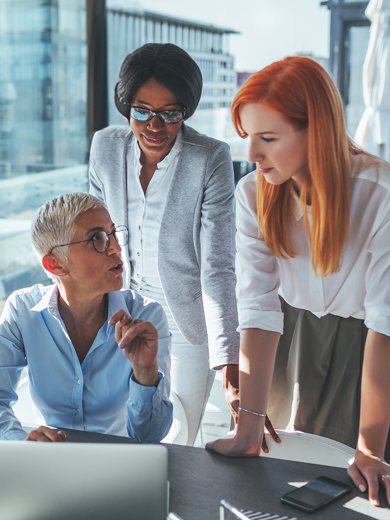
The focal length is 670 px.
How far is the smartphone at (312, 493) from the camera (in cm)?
118.2
